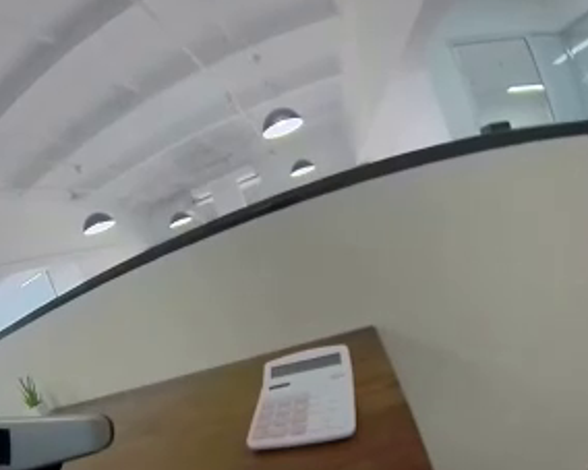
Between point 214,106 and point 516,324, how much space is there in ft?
16.047

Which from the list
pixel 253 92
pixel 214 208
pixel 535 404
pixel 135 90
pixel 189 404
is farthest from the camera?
pixel 214 208

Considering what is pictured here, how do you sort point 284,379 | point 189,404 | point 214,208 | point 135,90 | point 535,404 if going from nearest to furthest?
point 284,379 < point 189,404 < point 535,404 < point 135,90 < point 214,208

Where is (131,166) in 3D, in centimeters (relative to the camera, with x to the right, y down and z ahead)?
(-262.6, -125.6, 499.0)

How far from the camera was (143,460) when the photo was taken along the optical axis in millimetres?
294

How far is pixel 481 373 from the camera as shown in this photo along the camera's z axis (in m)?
0.531

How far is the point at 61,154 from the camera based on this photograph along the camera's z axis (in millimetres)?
3956

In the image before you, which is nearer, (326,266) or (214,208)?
(326,266)

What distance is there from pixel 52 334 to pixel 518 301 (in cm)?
105.3

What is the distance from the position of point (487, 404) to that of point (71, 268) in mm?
6458

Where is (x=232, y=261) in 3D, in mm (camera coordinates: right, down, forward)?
(-112, 47, 577)

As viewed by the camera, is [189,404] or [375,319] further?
[375,319]

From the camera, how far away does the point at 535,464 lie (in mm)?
521

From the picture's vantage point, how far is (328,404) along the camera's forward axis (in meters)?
0.298

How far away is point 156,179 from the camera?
18.426ft

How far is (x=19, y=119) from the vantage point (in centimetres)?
308.6

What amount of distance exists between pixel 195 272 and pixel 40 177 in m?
5.082

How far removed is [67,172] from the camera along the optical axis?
4319 millimetres

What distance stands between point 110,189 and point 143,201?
33.57 inches

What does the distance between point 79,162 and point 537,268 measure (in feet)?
17.629

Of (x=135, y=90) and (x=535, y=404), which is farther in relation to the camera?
(x=135, y=90)

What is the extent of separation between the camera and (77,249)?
485.6 cm

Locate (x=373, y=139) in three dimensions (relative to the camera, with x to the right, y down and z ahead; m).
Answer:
(1.188, -1.457, 4.897)
